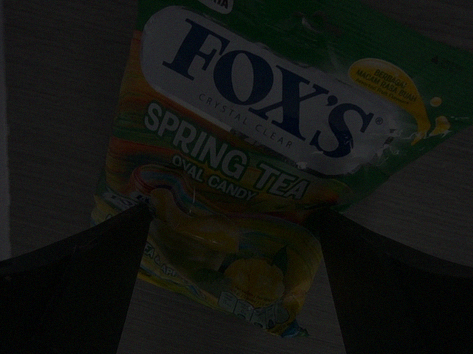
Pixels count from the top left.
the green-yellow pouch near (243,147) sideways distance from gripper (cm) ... 0.5 right
